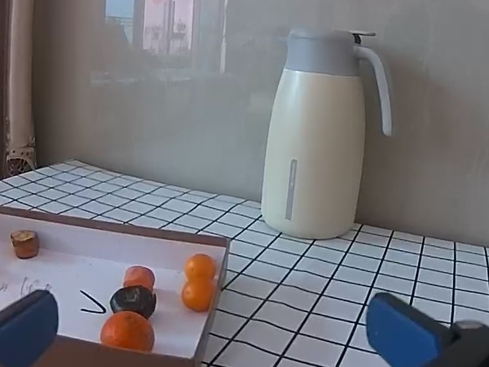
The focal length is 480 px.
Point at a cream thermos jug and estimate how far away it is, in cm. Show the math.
Position in the image: (316, 127)
Opposite edges: (317, 237), (341, 31)
Size in the image = √((341 - 317)² + (237 - 31)²) = 207 px
Real size ≈ 27.1 cm
Distance = focal length · real size / size in the image = 480 · 27.1 / 207 = 62.8 cm
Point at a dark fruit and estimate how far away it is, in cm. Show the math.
Position in the image: (135, 297)
Opposite edges: (112, 295), (155, 304)
Size in the image = √((155 - 112)² + (304 - 295)²) = 44 px
Real size ≈ 4.0 cm
Distance = focal length · real size / size in the image = 480 · 4.0 / 44 = 43.6 cm
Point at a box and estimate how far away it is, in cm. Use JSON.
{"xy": [82, 263], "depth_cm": 51.6}
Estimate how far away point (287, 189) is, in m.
0.622
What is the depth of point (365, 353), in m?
0.394
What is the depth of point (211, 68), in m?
0.772
